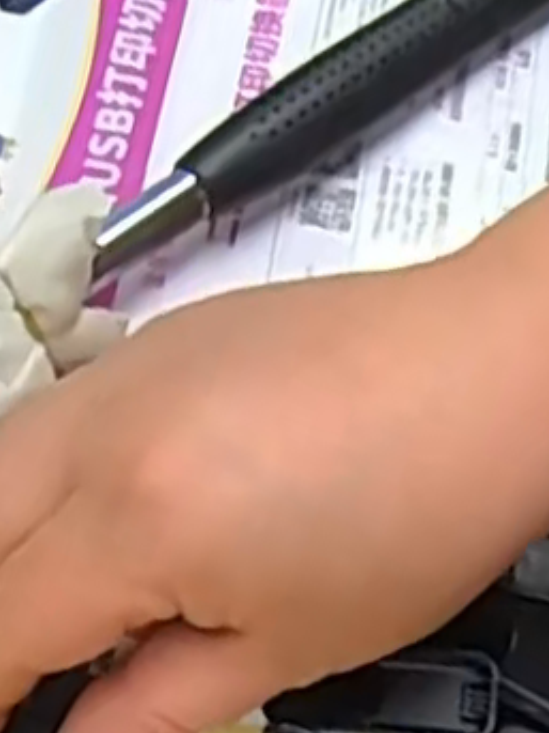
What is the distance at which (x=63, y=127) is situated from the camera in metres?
0.348

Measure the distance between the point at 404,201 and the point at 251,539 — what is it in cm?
14.4

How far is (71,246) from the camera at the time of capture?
11.30 inches

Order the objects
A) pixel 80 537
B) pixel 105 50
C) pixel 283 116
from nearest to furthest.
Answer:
pixel 80 537 → pixel 283 116 → pixel 105 50

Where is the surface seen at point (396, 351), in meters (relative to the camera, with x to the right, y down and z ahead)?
(0.020, -0.002, 0.230)

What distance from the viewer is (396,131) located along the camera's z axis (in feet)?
1.149

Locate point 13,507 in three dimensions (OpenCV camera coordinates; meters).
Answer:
(-0.046, 0.025, 0.235)

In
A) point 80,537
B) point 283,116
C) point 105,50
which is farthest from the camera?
point 105,50

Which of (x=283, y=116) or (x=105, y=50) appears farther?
(x=105, y=50)

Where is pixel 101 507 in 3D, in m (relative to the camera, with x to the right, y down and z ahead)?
(-0.029, 0.023, 0.220)

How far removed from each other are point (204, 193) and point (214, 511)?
0.120m

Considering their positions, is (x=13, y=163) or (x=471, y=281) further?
(x=13, y=163)

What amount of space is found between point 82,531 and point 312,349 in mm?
49

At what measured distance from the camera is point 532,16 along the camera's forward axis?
36.4 centimetres

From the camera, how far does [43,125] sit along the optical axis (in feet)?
1.138

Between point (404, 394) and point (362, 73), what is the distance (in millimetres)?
132

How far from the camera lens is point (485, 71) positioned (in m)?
0.360

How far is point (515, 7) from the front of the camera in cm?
35.8

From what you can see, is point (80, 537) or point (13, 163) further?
point (13, 163)

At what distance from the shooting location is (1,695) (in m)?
0.235

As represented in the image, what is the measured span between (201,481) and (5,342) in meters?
0.086

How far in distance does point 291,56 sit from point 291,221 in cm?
5.1

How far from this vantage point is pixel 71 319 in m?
0.291
